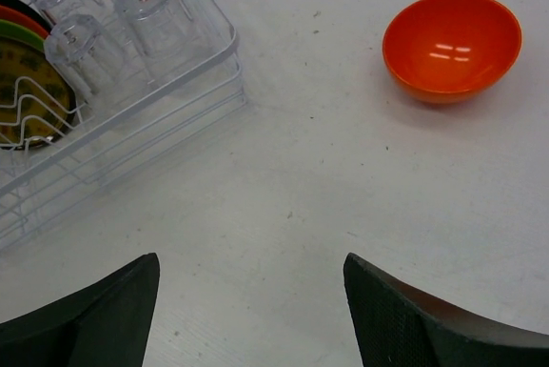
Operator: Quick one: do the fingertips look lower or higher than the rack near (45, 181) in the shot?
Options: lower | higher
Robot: lower
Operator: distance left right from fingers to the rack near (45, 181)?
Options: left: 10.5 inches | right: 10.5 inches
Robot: left: 10.5 inches
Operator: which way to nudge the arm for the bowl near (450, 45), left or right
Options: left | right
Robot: right
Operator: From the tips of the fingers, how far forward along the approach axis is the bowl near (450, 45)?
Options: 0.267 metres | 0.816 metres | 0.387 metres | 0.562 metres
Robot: 0.267 metres
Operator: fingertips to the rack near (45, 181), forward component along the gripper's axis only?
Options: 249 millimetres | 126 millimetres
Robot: 249 millimetres
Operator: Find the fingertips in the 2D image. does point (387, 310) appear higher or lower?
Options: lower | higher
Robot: lower
